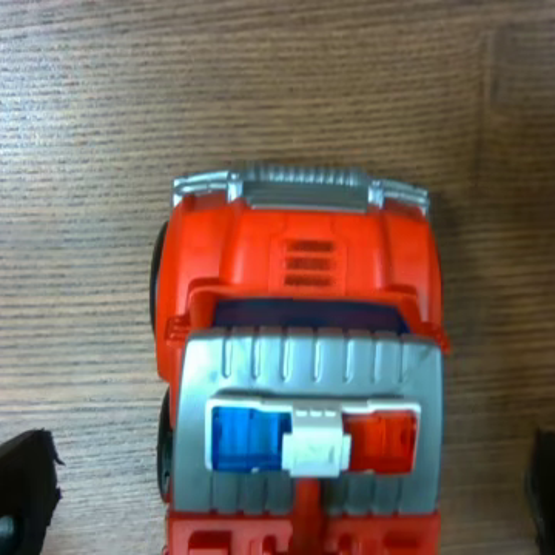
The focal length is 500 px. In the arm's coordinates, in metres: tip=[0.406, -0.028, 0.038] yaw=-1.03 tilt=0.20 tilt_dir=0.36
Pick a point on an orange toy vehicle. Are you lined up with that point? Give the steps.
Orange toy vehicle: at (295, 287)
Where the gripper would land: (288, 456)
Gap right in the picture: about 0.000 m
Gap up in the picture: about 0.034 m
Picture right, in the arm's axes = (cos(yaw), sin(yaw)) = (cos(-1.03), sin(-1.03)) = (0.515, -0.857)
Picture up, in the arm's axes = (-sin(yaw), cos(yaw)) = (0.857, 0.515)
Move = gap right * picture right + gap up * picture up = 0.000 * (0.515, -0.857) + 0.034 * (0.857, 0.515) = (0.029, 0.018) m
New position = tip + move = (0.406, -0.028) + (0.029, 0.018) = (0.435, -0.010) m
Length of the move = sqrt(0.029^2 + 0.018^2) = 0.034 m
Lined up (within 0.02 m)? 0.034 >= 0.02, so no
